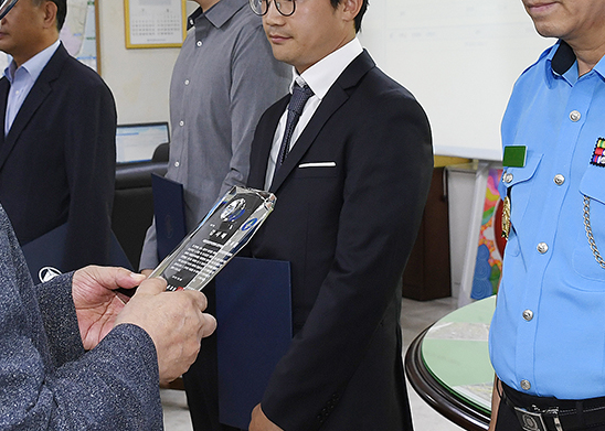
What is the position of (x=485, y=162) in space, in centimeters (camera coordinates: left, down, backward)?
(-112, -33, -600)

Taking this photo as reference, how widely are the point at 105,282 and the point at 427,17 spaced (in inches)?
203

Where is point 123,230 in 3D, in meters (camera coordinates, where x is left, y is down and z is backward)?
(0.83, 0.07, -4.51)

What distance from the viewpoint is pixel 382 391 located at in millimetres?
1978

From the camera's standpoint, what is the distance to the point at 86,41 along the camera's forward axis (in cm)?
668

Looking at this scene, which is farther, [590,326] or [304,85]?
[304,85]

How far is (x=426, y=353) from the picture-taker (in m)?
2.17

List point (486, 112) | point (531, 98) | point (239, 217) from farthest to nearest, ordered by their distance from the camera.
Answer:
point (486, 112)
point (531, 98)
point (239, 217)

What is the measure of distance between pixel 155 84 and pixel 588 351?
5.90 m

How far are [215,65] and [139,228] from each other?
88.0 inches

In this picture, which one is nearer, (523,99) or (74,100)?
(523,99)

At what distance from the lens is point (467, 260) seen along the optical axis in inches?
228

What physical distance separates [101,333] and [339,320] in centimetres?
61

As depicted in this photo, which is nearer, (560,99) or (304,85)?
(560,99)

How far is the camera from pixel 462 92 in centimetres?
604

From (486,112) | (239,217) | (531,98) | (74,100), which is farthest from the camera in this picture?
(486,112)

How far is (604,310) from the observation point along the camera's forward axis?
1.40 metres

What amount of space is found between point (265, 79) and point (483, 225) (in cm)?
360

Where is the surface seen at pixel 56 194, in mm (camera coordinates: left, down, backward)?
(706, -61, -2795)

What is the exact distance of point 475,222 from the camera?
581 centimetres

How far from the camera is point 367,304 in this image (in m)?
1.89

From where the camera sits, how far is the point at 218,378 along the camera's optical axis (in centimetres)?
219

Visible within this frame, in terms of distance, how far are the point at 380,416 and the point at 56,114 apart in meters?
1.36
